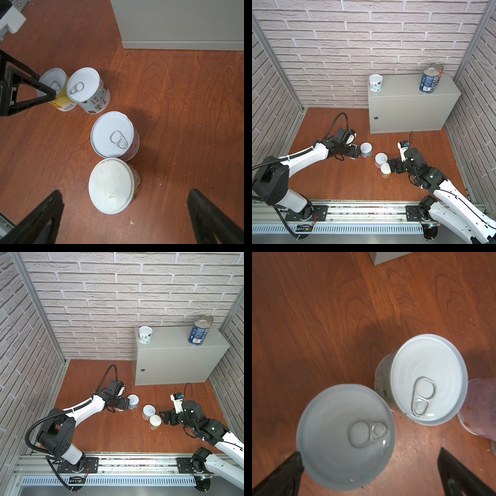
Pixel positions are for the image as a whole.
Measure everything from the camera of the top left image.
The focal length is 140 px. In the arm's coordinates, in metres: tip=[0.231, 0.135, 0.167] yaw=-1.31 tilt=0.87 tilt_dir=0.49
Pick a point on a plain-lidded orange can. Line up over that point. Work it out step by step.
Plain-lidded orange can: pixel (111, 186)
Spot straight below the gripper: (146, 184)
Gap right in the image ≈ -0.040 m
Gap up in the image ≈ 0.001 m
Image right, in the arm's axes = (cos(yaw), sin(yaw)) = (cos(-1.31), sin(-1.31)) = (0.258, -0.966)
Image up, in the arm's axes = (-sin(yaw), cos(yaw)) = (0.966, 0.258)
Move = gap right × image right + gap up × image up = -0.040 × (0.258, -0.966) + 0.001 × (0.966, 0.258) = (-0.009, 0.039) m
Target = tip + move = (0.231, 0.135) + (-0.009, 0.039) = (0.222, 0.174) m
Length of the move = √((-0.009)² + 0.039²) = 0.040 m
Already lined up (within 0.02 m)? 0.040 ≥ 0.02, so no
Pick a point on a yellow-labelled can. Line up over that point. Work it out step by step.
Yellow-labelled can: pixel (64, 105)
Spot straight below the gripper: (146, 184)
Gap right in the image ≈ -0.180 m
Gap up in the image ≈ 0.157 m
Image right, in the arm's axes = (cos(yaw), sin(yaw)) = (cos(-1.31), sin(-1.31)) = (0.258, -0.966)
Image up, in the arm's axes = (-sin(yaw), cos(yaw)) = (0.966, 0.258)
Move = gap right × image right + gap up × image up = -0.180 × (0.258, -0.966) + 0.157 × (0.966, 0.258) = (0.105, 0.214) m
Target = tip + move = (0.231, 0.135) + (0.105, 0.214) = (0.336, 0.349) m
Length of the move = √(0.105² + 0.214²) = 0.238 m
Already lined up (within 0.02 m)? 0.238 ≥ 0.02, so no
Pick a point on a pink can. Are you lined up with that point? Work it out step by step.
Pink can: pixel (113, 134)
Spot straight below the gripper: (146, 184)
Gap right in the image ≈ -0.045 m
Gap up in the image ≈ 0.073 m
Image right, in the arm's axes = (cos(yaw), sin(yaw)) = (cos(-1.31), sin(-1.31)) = (0.258, -0.966)
Image up, in the arm's axes = (-sin(yaw), cos(yaw)) = (0.966, 0.258)
Move = gap right × image right + gap up × image up = -0.045 × (0.258, -0.966) + 0.073 × (0.966, 0.258) = (0.059, 0.062) m
Target = tip + move = (0.231, 0.135) + (0.059, 0.062) = (0.290, 0.197) m
Length of the move = √(0.059² + 0.062²) = 0.086 m
Lined up (within 0.02 m)? 0.086 ≥ 0.02, so no
